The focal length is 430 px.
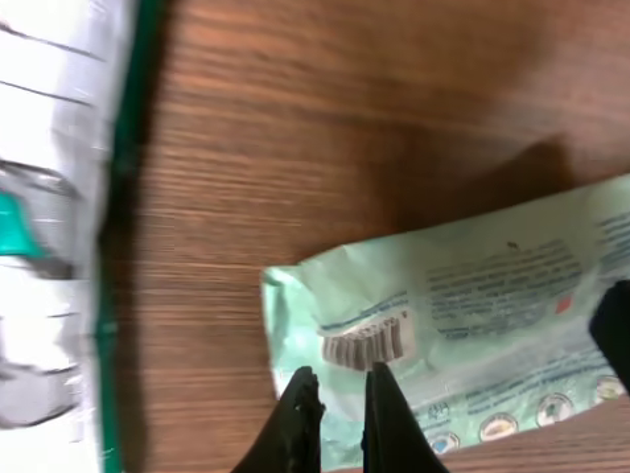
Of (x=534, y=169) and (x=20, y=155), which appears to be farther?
(x=534, y=169)

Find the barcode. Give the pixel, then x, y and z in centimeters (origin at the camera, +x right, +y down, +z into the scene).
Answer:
[365, 345], at (1.4, 3.0, 11.9)

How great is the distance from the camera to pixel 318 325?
11.9cm

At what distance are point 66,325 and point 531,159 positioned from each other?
0.137 meters

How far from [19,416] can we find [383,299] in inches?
3.88

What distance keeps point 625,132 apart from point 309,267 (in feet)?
0.369

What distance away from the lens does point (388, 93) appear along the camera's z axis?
116mm

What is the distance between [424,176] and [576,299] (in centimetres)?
5.8

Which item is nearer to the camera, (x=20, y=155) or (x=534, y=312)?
(x=20, y=155)

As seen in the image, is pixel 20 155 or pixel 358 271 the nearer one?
pixel 20 155

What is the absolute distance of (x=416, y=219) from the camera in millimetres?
130

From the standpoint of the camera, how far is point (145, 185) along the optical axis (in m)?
0.113

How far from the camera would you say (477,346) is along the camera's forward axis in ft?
0.385

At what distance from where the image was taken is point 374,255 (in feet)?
0.402

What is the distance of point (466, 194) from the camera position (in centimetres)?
13.0

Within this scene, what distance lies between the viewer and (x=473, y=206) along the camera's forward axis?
13.2cm

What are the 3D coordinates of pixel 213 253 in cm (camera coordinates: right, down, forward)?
(-2.8, 0.5, 12.3)

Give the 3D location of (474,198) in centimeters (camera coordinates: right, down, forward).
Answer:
(5.0, -1.2, 13.1)
